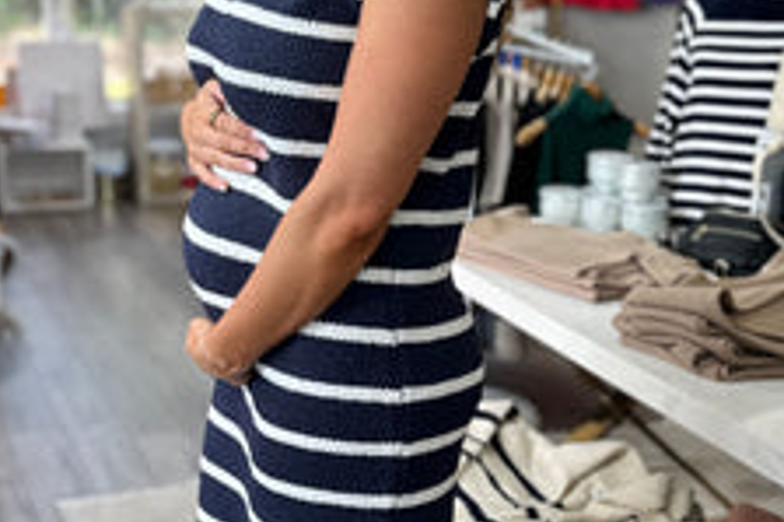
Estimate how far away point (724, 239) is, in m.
2.314
